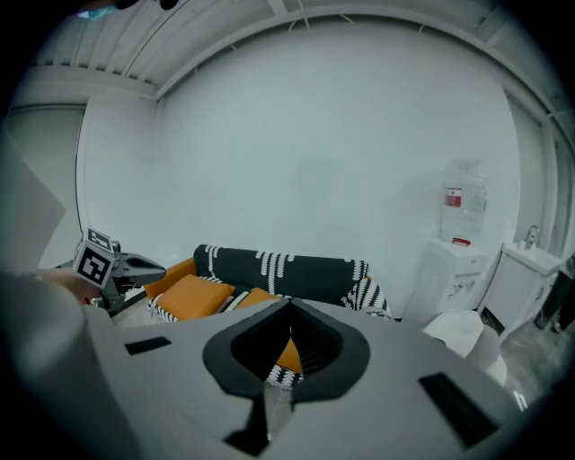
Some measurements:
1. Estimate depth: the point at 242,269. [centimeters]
100.1 cm or so.
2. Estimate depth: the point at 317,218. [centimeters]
81.3 cm or so.
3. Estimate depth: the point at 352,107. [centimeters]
57.5 cm or so.
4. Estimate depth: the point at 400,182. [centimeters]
61.6 cm or so.
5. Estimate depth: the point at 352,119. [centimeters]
60.0 cm or so.
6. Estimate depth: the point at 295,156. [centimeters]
75.0 cm or so.
